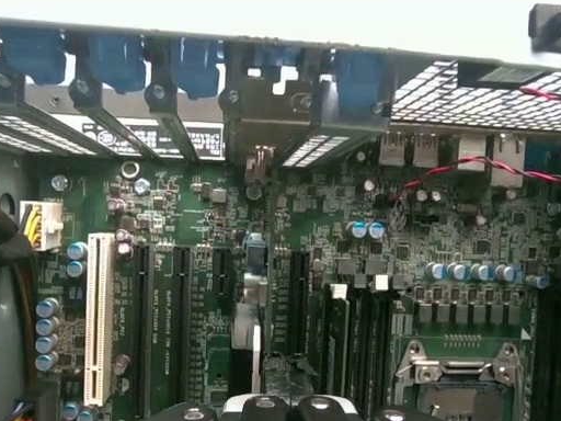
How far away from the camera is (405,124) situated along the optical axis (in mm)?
204

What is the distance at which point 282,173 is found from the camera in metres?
0.232

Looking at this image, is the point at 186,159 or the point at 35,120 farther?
the point at 186,159

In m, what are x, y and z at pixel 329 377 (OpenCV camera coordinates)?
(0.026, 0.089, 0.225)

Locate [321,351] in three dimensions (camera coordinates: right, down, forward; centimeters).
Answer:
(2.2, 7.6, 23.0)

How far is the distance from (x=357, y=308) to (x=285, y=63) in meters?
0.152

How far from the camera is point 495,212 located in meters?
0.245

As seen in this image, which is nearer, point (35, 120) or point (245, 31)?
point (245, 31)

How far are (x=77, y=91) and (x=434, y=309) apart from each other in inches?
8.07

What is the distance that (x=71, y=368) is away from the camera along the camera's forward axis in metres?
0.216

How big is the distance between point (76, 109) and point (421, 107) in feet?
0.429

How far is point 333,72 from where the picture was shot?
0.385 ft

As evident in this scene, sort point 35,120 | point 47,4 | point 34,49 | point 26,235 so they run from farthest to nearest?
point 26,235 → point 35,120 → point 34,49 → point 47,4

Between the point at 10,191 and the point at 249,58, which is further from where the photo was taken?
the point at 10,191

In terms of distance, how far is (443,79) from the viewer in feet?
0.470

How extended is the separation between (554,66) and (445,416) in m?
0.211

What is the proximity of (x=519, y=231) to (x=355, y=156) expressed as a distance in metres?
0.105

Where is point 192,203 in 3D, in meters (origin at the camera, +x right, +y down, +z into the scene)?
(-0.046, -0.004, 0.226)

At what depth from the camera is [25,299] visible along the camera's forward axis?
20.8 centimetres

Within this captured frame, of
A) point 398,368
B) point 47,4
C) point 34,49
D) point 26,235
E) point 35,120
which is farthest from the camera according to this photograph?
point 398,368

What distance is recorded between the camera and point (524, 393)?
0.805 feet

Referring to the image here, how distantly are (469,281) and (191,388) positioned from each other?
0.164 metres

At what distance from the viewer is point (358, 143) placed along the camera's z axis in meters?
0.151
